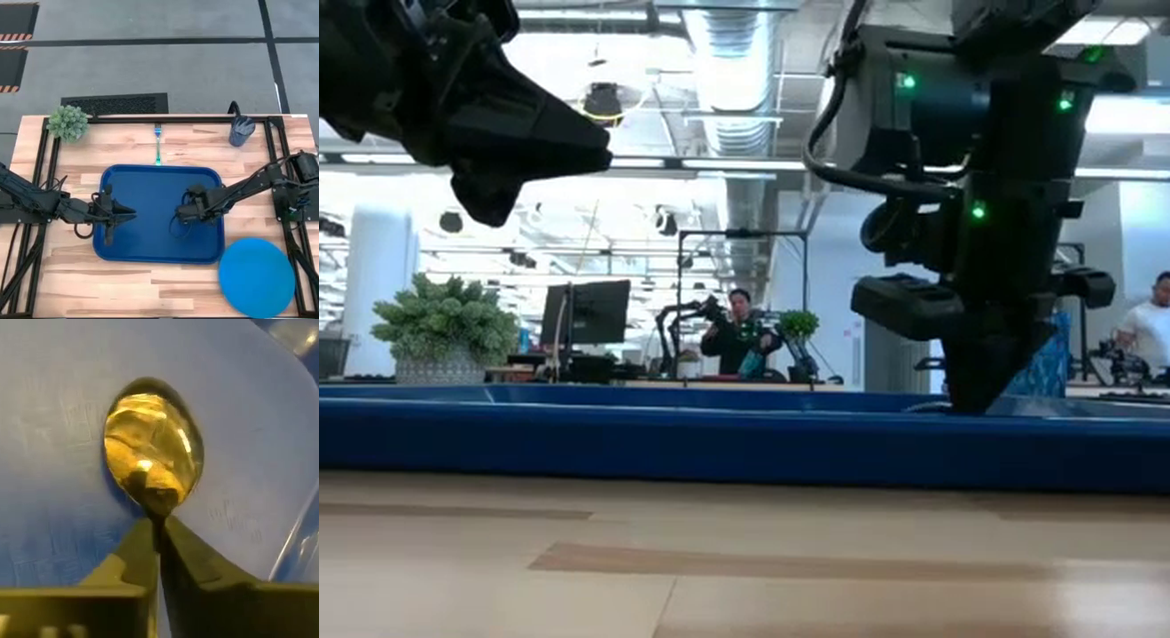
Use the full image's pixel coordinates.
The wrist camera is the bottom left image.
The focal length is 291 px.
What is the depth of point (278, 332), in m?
0.129
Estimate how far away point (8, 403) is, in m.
0.107
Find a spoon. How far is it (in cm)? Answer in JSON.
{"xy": [153, 452], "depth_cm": 11.3}
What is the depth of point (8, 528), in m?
0.105
